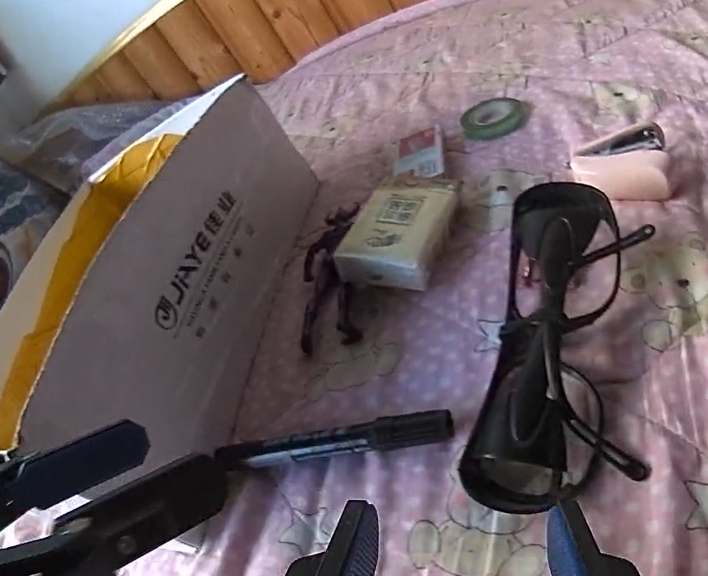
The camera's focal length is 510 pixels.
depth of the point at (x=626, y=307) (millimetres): 207
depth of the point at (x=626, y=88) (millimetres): 319
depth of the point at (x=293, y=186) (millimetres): 394
